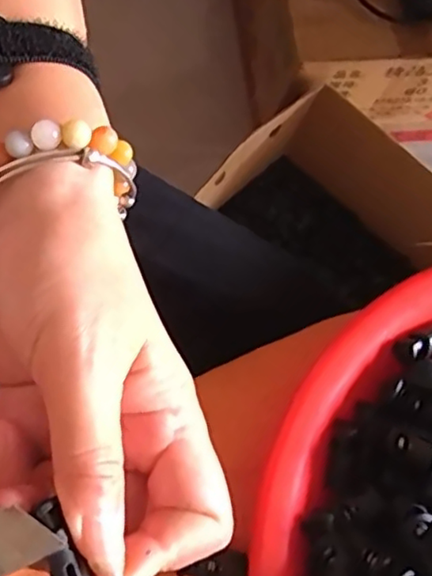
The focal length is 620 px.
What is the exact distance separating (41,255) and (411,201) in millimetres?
636

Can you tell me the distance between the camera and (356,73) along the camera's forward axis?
70.5 centimetres

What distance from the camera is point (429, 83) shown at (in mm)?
745

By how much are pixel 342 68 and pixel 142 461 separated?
60.6cm

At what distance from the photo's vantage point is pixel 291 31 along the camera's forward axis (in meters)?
0.683

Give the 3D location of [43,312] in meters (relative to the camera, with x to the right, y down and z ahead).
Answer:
(-0.050, 0.007, 0.174)

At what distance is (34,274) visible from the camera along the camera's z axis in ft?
0.585

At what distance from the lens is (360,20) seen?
70.2 cm

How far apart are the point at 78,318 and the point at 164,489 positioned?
0.058 meters

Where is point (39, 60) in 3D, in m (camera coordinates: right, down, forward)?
(-0.066, -0.085, 0.221)

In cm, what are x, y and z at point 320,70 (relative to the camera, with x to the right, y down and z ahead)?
(11.2, -24.1, 68.9)

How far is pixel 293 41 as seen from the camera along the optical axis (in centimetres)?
67.9

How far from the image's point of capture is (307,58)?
670 mm

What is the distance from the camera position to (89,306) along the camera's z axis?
0.573 feet

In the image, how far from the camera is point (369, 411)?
26.0 cm

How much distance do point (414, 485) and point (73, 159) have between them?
0.170m
